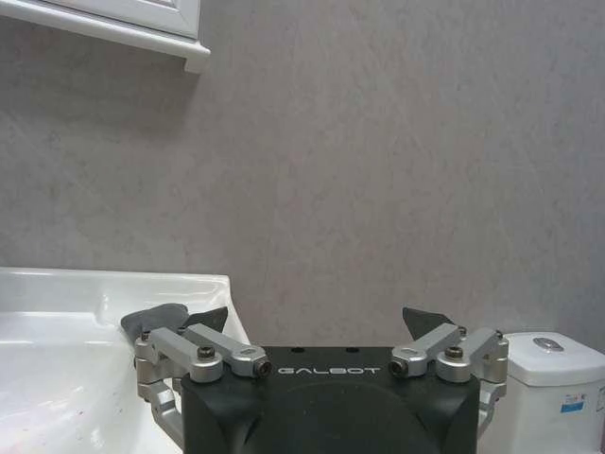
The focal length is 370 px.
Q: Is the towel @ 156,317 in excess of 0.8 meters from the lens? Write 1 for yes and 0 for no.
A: 0
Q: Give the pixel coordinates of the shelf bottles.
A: No shelf bottles in view
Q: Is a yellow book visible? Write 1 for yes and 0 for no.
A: 0
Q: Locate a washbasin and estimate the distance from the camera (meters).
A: 57,313, 0.606 meters
